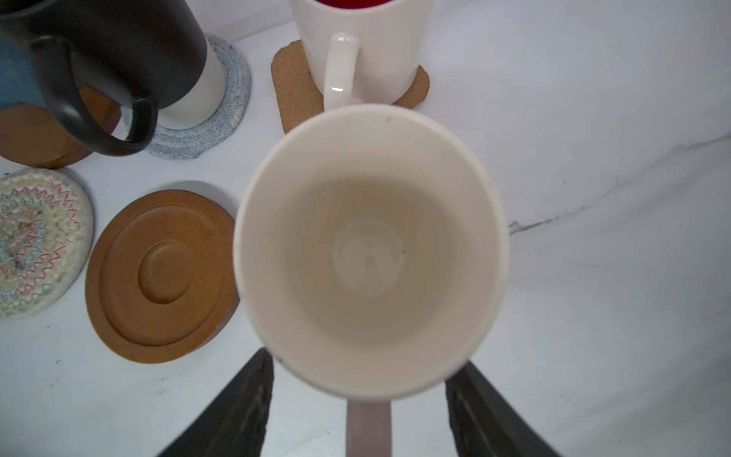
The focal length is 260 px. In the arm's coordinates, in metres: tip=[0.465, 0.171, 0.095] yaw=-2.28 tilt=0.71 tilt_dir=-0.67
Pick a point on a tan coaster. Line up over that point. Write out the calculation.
Tan coaster: at (161, 286)
Spot straight below the gripper: (358, 365)
Offset right in the image ≈ -0.139 m
Offset up in the image ≈ 0.026 m
Image right, in the arm's axes = (cos(yaw), sin(yaw)) = (cos(-2.28), sin(-2.28)) = (-0.651, -0.759)
Image up, in the arm's axes = (-sin(yaw), cos(yaw)) = (0.759, -0.651)
Move = offset right · image right + offset up · image up = -0.139 · (-0.651, -0.759) + 0.026 · (0.759, -0.651) = (0.110, 0.089) m
New position = tip + move = (0.465, 0.171) + (0.110, 0.089) = (0.575, 0.260) m
Distance to move = √(0.110² + 0.089²) = 0.141 m
Lined up to begin with (within 0.02 m)? 0.141 ≥ 0.02, so no
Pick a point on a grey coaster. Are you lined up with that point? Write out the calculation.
Grey coaster: at (184, 143)
Spot straight below the gripper: (358, 365)
Offset right in the image ≈ -0.137 m
Offset up in the image ≈ 0.125 m
Image right, in the arm's axes = (cos(yaw), sin(yaw)) = (cos(-2.28), sin(-2.28)) = (-0.651, -0.759)
Image up, in the arm's axes = (-sin(yaw), cos(yaw)) = (0.759, -0.651)
Move = offset right · image right + offset up · image up = -0.137 · (-0.651, -0.759) + 0.125 · (0.759, -0.651) = (0.184, 0.023) m
New position = tip + move = (0.465, 0.171) + (0.184, 0.023) = (0.649, 0.194) m
Distance to move = √(0.184² + 0.023²) = 0.185 m
Lined up (within 0.02 m)? 0.185 ≥ 0.02, so no
